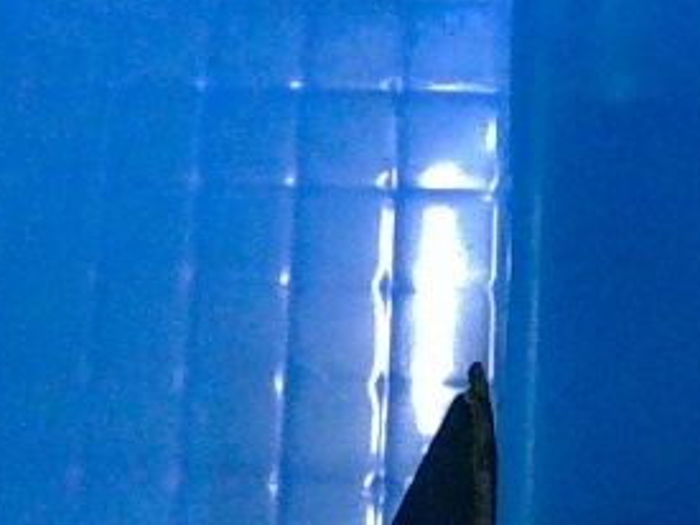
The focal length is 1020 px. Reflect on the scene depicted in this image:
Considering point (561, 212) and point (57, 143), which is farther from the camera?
point (57, 143)

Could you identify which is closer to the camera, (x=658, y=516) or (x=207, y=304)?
(x=658, y=516)

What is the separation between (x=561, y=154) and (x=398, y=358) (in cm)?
15.8

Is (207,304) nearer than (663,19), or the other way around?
(663,19)

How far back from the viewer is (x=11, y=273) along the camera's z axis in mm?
225

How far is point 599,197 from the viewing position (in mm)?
61

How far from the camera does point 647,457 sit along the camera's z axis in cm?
6.1

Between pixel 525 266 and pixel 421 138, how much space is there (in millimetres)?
158

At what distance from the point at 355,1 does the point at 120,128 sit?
5.8cm

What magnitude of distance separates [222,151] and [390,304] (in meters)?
0.048

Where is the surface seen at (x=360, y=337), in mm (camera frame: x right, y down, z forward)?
(2, 15, 216)

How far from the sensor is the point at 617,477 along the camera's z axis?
61 mm

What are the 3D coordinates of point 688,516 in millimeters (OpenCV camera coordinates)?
(20, 15, 61)

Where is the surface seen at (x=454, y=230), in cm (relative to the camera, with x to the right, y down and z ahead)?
(2.3, -0.7, 21.9)

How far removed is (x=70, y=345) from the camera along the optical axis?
0.722 ft

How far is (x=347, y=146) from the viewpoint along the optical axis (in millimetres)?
217

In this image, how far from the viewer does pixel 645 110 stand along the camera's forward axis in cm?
6.0

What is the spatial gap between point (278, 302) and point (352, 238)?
0.020 m

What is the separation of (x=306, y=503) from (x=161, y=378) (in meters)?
0.039

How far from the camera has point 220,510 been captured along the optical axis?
21.3cm

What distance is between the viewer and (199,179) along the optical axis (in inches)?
8.65
